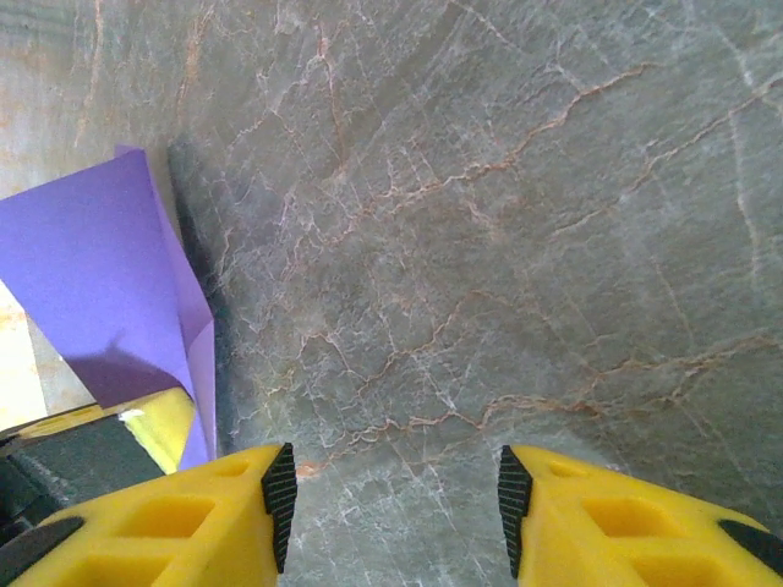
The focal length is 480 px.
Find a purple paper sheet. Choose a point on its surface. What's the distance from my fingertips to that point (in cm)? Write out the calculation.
Where the fingertips would meet: pixel (398, 469), depth ≈ 9.3 cm
Purple paper sheet: pixel (93, 263), depth ≈ 19.3 cm
Ahead = object depth - fingertip depth = 19.3 - 9.3 = 10.0 cm
Right of the fingertips ≈ -12.4 cm
Down from the fingertips ≈ -4.6 cm
Straight-line distance = √(ahead² + right² + down²) = √(10.0² + (-12.4)² + (-4.6)²) = 16.6 cm
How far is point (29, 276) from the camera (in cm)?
19.0
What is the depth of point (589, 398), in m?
0.098
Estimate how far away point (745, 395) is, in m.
0.079
